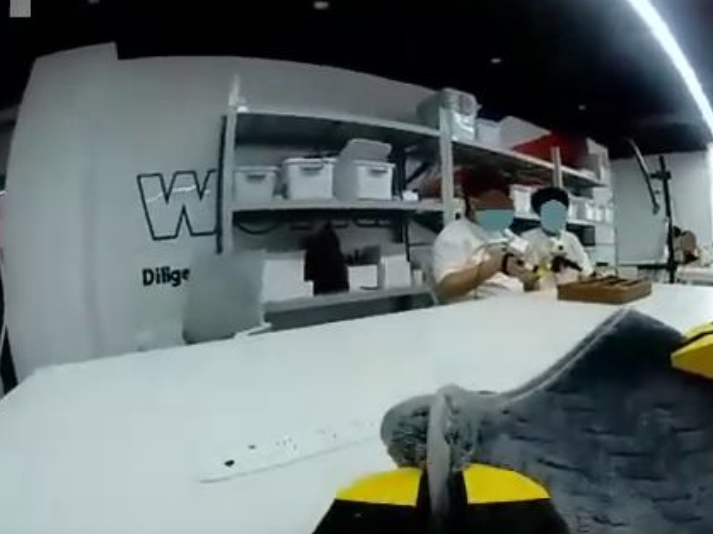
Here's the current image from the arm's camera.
Question: Report the depth value at the point at (642, 79).
Answer: 8.9 ft

Question: the depth at the point at (415, 176)?
Answer: 10.5 ft

Question: distance camera the point at (611, 249)
Answer: 13.3 ft

Question: What's the distance from my viewpoint to the point at (613, 31)?
Answer: 6.9 ft

